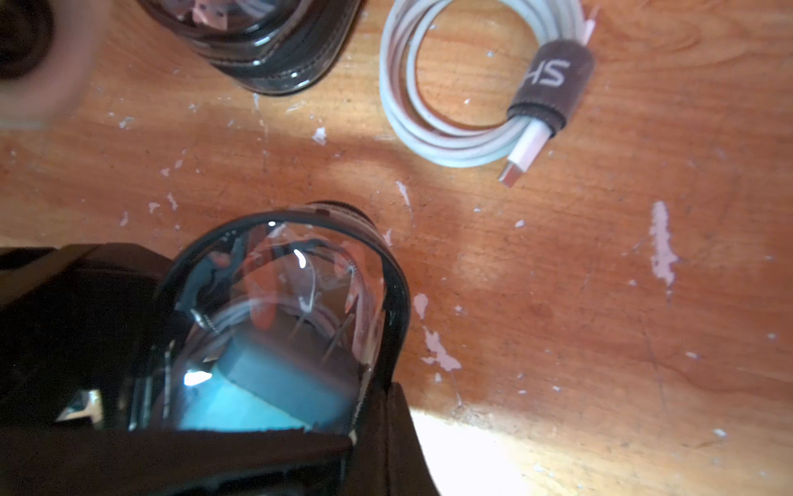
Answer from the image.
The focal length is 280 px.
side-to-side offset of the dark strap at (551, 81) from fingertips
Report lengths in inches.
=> Right 2.0 in.
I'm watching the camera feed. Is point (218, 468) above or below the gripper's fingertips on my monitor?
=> Below.
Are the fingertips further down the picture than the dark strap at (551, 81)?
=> Yes.
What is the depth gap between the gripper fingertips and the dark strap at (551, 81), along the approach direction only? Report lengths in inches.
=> 1.6 in.
